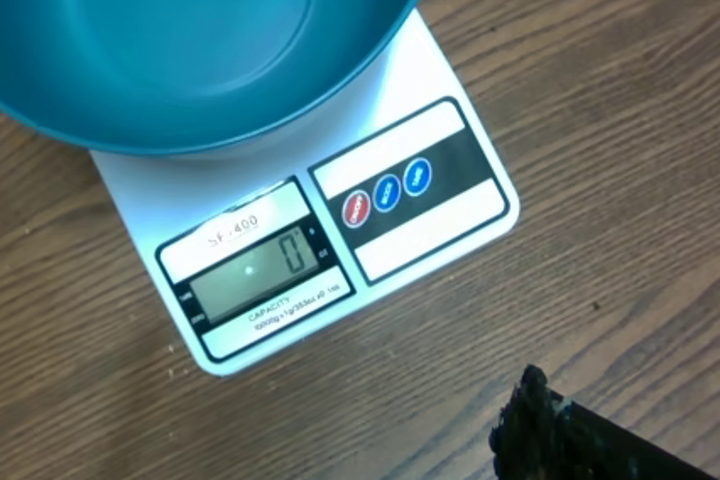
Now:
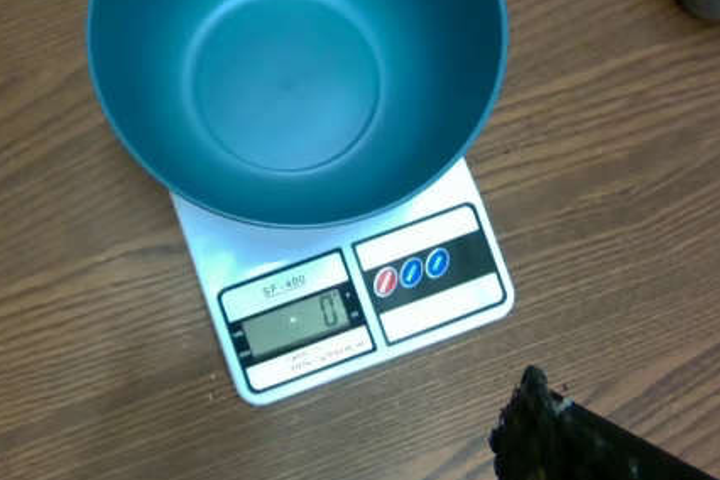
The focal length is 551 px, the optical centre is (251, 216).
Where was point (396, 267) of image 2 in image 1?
[367, 190]
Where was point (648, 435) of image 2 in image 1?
[707, 350]
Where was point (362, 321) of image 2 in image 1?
[334, 261]
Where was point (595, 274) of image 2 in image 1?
[621, 163]
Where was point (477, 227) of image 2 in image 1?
[462, 125]
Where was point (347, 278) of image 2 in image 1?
[308, 211]
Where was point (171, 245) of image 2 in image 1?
[102, 204]
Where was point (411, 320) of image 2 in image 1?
[394, 250]
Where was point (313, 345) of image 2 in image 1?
[278, 297]
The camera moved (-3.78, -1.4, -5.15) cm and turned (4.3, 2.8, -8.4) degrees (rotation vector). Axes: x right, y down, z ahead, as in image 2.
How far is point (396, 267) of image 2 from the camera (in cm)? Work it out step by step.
In image 1: (367, 190)
Lens distortion: small
Corrected for the turn = (367, 190) rotated by (-4.3, -2.8, 8.4) degrees = (339, 246)
Shift in x = 339 - 396 = -57 px
Pixels from centre = 339 - 251 = 88 px
Depth = (focal length · move right - pixels from centre · move ahead) / shift = (551 · (-3.78) - 88 · (-5.15)) / (-57) = (-2082.78 - (-453.2)) / (-57) = -1629.58 / (-57) = 28.6 cm
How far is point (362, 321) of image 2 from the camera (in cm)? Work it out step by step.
In image 1: (334, 261)
Lens distortion: small
Corrected for the turn = (334, 261) rotated by (-4.3, -2.8, 8.4) degrees = (297, 312)
Shift in x = 297 - 362 = -65 px
Pixels from centre = 297 - 251 = 46 px
Depth = (focal length · move right - pixels from centre · move ahead) / shift = (551 · (-3.78) - 46 · (-5.15)) / (-65) = (-2082.78 - (-236.9)) / (-65) = -1845.88 / (-65) = 28.4 cm
